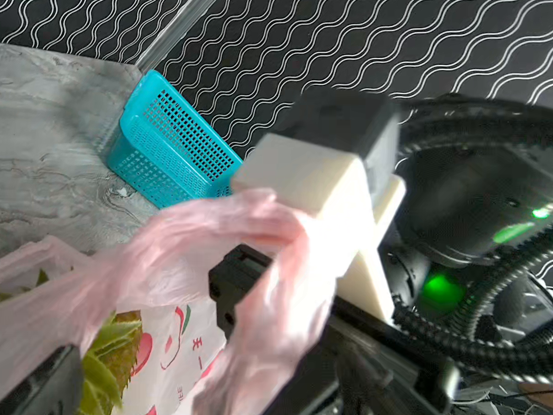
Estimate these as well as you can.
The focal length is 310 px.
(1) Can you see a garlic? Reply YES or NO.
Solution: NO.
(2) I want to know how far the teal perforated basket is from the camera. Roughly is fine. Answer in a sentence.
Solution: The camera depth at the teal perforated basket is 73 cm.
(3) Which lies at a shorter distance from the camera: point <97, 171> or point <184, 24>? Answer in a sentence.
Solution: Between point <97, 171> and point <184, 24>, the one more in the foreground is point <97, 171>.
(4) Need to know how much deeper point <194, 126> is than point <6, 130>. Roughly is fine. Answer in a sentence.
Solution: Point <194, 126> is farther from the camera than point <6, 130> by 34 cm.
